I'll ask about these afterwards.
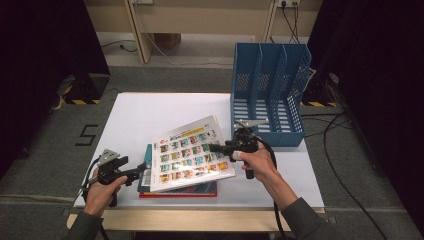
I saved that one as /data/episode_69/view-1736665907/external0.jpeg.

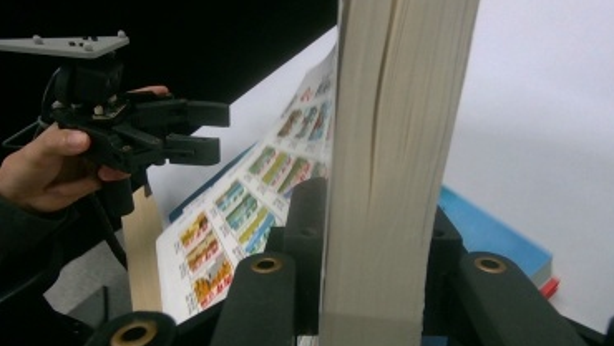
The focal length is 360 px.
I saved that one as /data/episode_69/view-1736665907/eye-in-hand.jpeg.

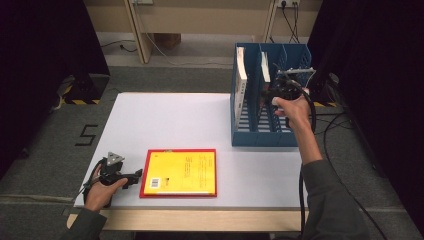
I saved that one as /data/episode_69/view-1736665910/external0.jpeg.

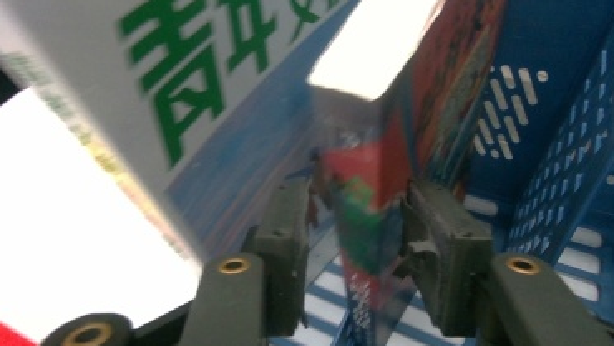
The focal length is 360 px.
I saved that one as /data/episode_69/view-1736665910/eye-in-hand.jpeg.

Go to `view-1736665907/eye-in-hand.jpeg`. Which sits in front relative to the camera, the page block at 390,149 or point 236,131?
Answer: page block at 390,149
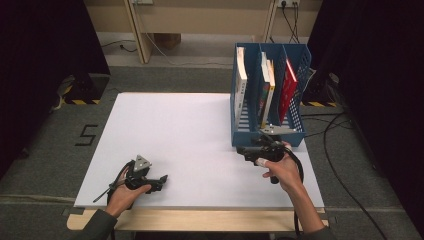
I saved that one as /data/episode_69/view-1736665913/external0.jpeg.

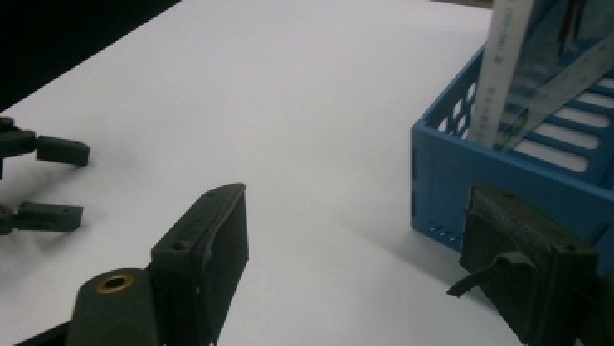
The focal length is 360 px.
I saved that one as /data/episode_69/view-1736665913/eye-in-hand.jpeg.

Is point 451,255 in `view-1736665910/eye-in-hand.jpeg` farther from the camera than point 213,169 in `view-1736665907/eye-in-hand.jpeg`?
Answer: no
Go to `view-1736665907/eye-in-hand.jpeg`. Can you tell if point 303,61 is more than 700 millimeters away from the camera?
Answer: no
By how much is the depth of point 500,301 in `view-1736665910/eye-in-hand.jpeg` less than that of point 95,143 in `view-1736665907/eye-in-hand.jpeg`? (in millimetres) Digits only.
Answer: 231
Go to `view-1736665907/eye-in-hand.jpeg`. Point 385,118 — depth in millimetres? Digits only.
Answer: 59
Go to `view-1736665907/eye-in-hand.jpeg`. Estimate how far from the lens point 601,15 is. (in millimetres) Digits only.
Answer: 300
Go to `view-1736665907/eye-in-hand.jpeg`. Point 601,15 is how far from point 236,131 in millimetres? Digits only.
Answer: 387
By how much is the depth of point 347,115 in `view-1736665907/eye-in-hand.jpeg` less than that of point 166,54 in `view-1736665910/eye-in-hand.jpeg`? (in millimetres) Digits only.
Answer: 59
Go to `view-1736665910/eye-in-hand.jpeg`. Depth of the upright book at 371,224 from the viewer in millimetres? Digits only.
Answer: 87
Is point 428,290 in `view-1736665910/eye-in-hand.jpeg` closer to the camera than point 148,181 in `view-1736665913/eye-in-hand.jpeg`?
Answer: yes
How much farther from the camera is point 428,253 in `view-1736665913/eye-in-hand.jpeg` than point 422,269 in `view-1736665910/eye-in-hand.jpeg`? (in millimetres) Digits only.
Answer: 132
